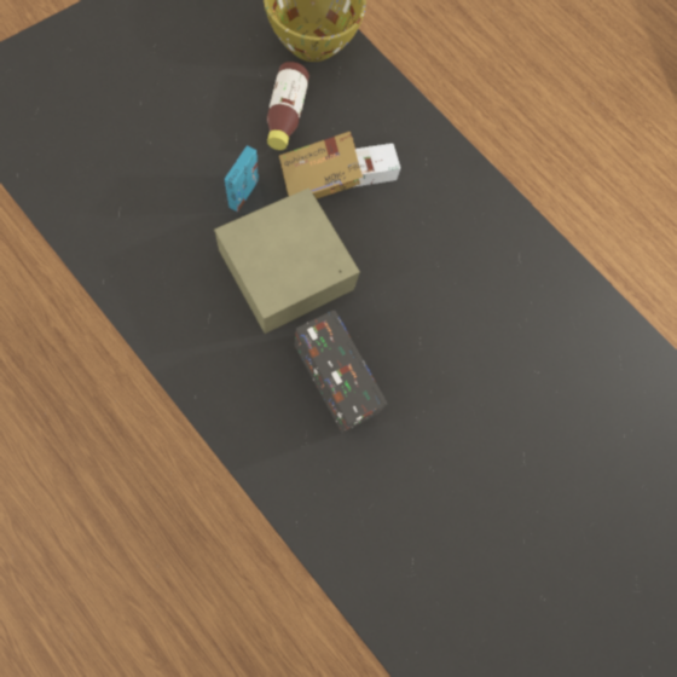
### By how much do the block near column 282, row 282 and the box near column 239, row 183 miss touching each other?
Around 45 millimetres

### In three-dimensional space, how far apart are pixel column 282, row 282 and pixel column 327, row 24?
Around 512 millimetres

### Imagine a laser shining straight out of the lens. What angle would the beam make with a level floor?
Around 72°

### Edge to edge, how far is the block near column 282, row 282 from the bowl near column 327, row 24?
Around 245 millimetres

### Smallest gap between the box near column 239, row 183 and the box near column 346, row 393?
Around 228 millimetres

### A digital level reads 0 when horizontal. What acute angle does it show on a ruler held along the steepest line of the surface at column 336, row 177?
Around 18°

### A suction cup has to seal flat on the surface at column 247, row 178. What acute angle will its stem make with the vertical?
Around 90°

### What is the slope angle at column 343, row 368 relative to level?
Around 0°

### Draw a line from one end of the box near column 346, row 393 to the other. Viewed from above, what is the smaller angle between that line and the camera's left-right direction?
Around 61°

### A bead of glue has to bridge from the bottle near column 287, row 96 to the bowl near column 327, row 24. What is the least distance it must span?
Around 22 millimetres

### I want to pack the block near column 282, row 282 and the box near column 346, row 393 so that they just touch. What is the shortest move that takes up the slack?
Around 36 millimetres

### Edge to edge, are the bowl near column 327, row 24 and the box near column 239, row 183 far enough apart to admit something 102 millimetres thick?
Yep

